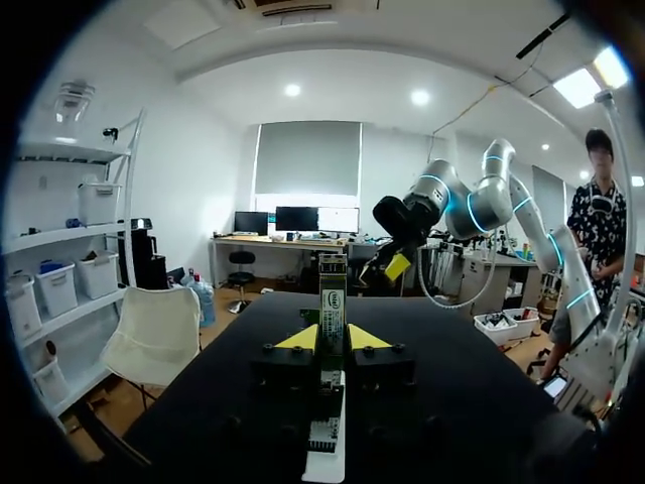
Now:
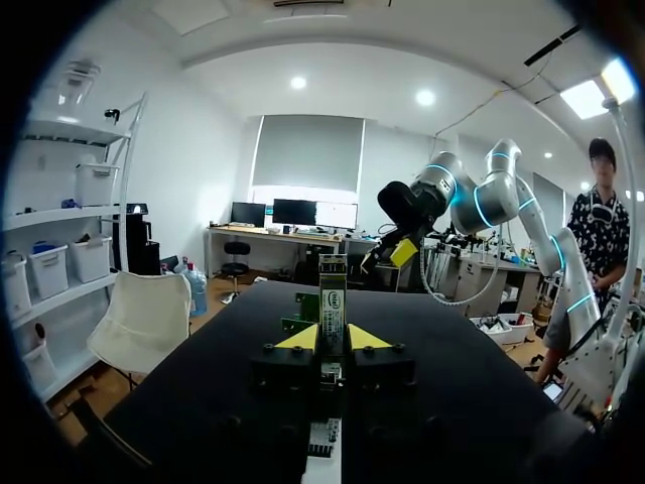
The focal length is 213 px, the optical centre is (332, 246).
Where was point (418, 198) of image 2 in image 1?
[411, 210]
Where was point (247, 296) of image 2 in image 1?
[255, 308]
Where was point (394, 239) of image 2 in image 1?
[390, 251]
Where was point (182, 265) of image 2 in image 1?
[189, 277]
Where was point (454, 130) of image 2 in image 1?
[450, 128]
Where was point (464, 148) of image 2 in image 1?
[462, 145]
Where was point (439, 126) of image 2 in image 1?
[436, 125]
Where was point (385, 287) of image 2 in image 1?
[389, 290]
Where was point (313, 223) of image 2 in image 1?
[316, 228]
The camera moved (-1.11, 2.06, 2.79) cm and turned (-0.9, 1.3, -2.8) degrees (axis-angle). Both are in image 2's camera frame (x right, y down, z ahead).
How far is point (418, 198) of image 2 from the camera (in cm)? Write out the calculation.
In image 1: (411, 210)
Lens distortion: too large to triangulate
Estimated depth ≈ 37.8 cm
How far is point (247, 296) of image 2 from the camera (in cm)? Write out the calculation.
In image 1: (255, 308)
Lens distortion: too large to triangulate
Estimated depth ≈ 58.0 cm
